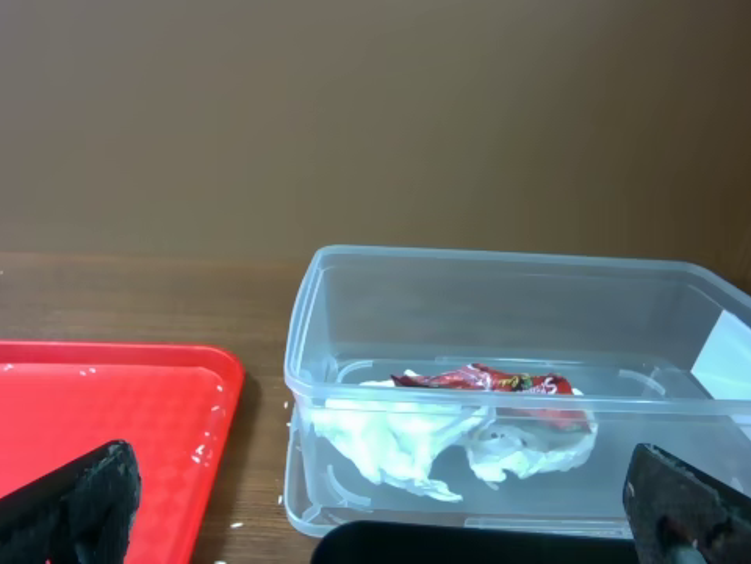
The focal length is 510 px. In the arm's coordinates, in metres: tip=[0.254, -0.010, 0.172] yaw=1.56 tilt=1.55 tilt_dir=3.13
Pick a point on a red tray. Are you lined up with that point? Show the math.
Red tray: pixel (2, 408)
Spot straight below the gripper: below the picture
Offset right in the picture ≈ -0.267 m
Offset up in the picture ≈ 0.215 m
Picture right, in the arm's axes = (cos(yaw), sin(yaw)) = (cos(1.56), sin(1.56)) = (0.011, 1.000)
Picture up, in the arm's axes = (-sin(yaw), cos(yaw)) = (-1.000, 0.011)
Move = offset right · picture right + offset up · picture up = -0.267 · (0.011, 1.000) + 0.215 · (-1.000, 0.011) = (-0.218, -0.265) m
New position = tip + move = (0.254, -0.010) + (-0.218, -0.265) = (0.036, -0.275) m
Distance to move = √((-0.218)² + (-0.265)²) = 0.343 m
Lined up (within 0.02 m)? 0.343 ≥ 0.02, so no
